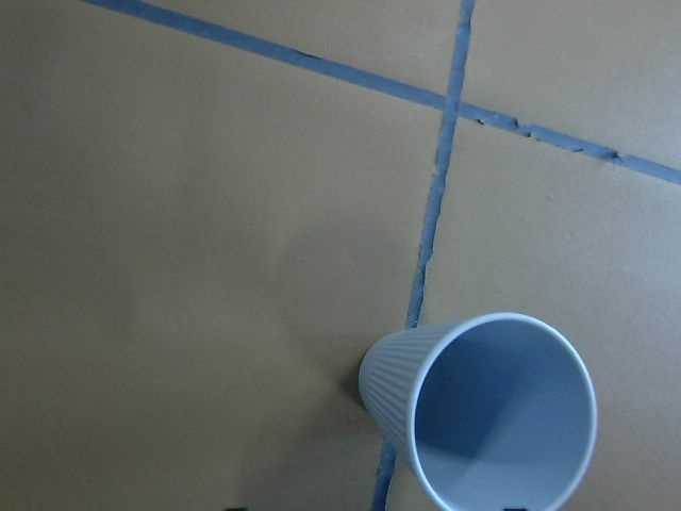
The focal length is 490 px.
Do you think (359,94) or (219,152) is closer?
(219,152)

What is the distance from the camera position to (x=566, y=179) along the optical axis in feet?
1.096

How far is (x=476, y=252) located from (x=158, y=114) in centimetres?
20.5

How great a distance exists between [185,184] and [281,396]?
0.424ft

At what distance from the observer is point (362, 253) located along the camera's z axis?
29.5cm

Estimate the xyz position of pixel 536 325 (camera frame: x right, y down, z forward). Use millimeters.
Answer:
(79, 27, 199)

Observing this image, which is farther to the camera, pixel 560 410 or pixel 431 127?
pixel 431 127

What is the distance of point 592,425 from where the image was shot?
204 millimetres

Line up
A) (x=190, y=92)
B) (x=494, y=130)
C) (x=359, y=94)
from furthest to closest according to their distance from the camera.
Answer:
(x=494, y=130)
(x=359, y=94)
(x=190, y=92)

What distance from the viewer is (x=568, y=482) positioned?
0.661ft

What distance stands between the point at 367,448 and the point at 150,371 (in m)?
0.129

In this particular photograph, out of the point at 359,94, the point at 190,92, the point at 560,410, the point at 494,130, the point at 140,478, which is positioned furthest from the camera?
the point at 494,130

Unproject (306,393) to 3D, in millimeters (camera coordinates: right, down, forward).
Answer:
(-19, 77, 281)

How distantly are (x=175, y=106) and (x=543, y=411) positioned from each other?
0.245 metres

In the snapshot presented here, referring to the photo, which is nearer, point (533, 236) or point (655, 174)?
point (533, 236)

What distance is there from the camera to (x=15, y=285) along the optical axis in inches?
9.83

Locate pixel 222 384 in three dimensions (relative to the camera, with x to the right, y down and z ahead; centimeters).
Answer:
(-6.5, 6.9, 27.1)

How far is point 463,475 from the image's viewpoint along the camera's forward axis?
0.775ft

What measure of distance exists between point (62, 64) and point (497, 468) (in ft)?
0.987

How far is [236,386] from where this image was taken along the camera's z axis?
0.272 metres

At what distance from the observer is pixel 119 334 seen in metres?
0.260

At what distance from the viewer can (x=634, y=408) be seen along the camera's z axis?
1.097 feet

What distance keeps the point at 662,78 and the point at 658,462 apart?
27.4 centimetres
